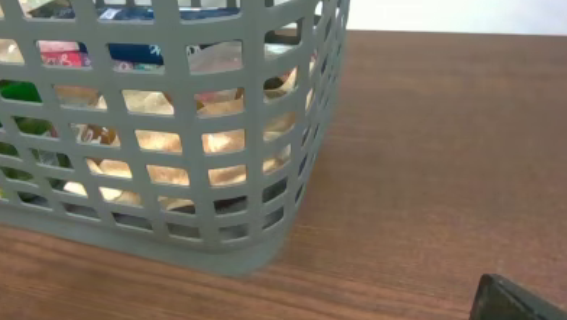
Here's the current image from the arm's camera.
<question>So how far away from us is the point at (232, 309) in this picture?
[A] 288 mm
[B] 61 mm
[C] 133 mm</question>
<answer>[A] 288 mm</answer>
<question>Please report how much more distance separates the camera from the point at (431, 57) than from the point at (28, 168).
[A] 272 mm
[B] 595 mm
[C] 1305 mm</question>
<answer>[A] 272 mm</answer>
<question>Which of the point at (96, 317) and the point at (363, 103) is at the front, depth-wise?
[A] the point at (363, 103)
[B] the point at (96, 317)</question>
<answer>[B] the point at (96, 317)</answer>
